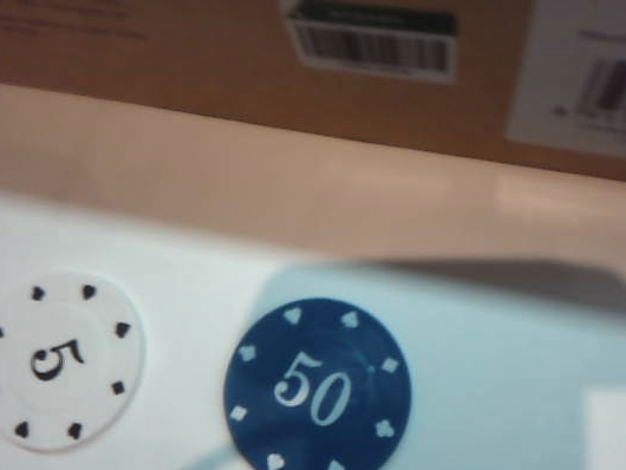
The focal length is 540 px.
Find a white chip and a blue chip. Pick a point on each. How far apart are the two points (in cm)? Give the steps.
White chip: pixel (62, 347), depth ≈ 11.9 cm
Blue chip: pixel (317, 392), depth ≈ 10.9 cm
Gap in the image plane ≈ 5.7 cm
Depth gap = 11.9 − 10.9 = 1.0 cm
Straight-line distance = √(gap in the image plane² + depth gap²) = √(5.7² + 1.0²) = 5.8 cm
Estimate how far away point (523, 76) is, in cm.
8.7
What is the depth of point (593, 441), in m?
0.102
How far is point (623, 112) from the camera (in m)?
0.090
